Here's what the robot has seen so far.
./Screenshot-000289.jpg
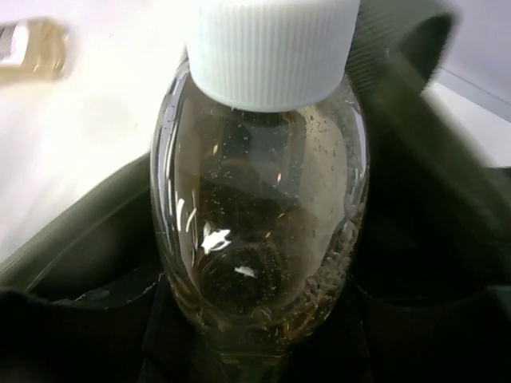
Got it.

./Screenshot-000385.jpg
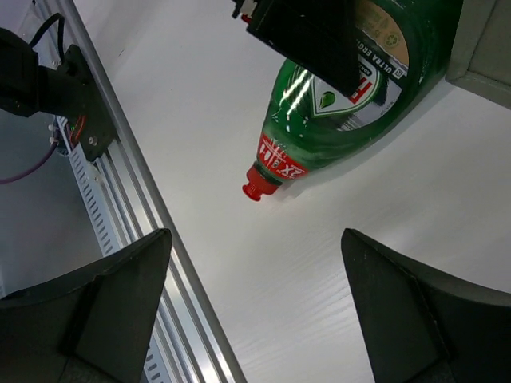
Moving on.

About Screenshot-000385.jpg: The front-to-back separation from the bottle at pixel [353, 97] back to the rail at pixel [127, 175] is 0.21 m.
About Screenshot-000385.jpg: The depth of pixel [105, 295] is 0.09 m.
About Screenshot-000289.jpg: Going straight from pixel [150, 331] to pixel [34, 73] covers 0.56 m.
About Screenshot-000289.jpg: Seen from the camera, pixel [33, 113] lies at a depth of 0.49 m.
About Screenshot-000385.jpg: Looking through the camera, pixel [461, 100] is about 0.22 m away.
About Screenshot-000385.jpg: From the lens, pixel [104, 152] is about 0.45 m away.
